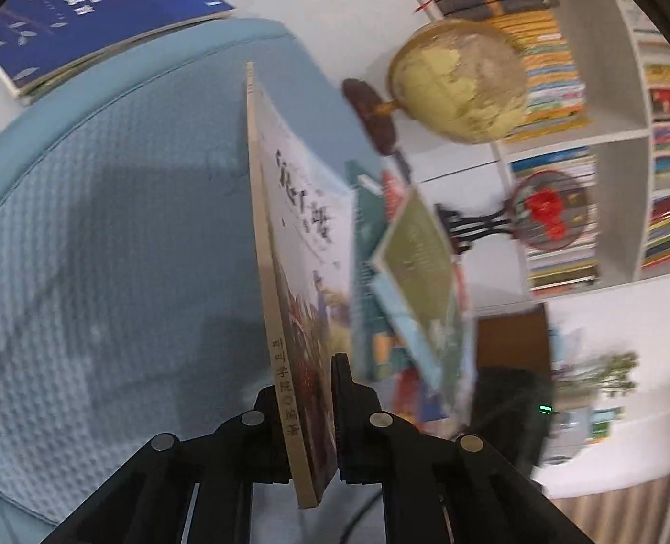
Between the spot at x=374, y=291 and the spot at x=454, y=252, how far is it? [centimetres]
46.8 cm.
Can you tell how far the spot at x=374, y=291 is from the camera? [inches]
10.9 in.
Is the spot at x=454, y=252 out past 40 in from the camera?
No.
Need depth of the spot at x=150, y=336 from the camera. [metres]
0.115 m.
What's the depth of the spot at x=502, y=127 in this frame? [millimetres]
302 mm.
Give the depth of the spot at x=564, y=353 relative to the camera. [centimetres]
71.7 cm.
